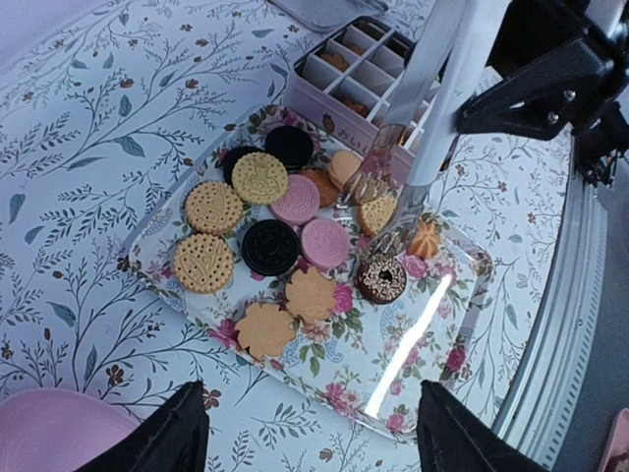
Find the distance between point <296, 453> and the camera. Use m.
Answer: Around 0.226m
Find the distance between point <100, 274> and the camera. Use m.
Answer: Around 0.235m
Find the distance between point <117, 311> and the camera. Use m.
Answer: Around 0.229m
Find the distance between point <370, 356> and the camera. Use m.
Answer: Around 0.267m
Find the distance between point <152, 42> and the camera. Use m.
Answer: Around 0.331m
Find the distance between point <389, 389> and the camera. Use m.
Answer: Around 0.260m
